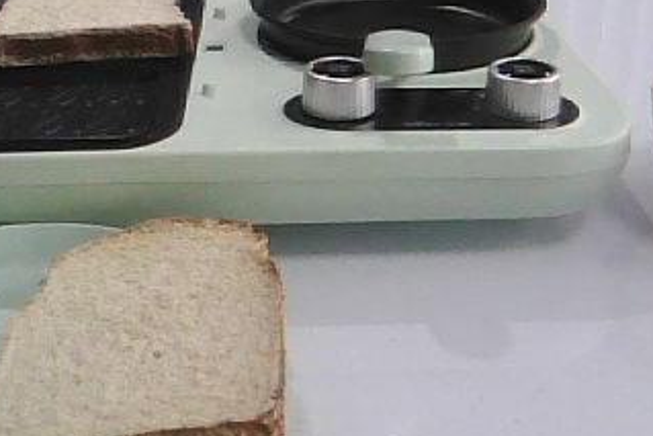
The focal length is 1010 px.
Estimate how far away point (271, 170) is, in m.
0.43
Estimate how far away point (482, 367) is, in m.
0.39
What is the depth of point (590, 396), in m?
0.37
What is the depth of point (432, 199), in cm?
43.2
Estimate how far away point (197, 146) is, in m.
0.43
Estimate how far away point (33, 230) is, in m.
0.43
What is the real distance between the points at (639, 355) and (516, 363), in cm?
5.0
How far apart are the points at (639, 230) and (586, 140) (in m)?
0.08
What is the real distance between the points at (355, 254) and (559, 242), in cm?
9.6
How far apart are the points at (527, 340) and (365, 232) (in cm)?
10.6
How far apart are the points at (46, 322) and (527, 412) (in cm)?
17.9
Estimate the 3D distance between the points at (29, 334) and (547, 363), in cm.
19.6
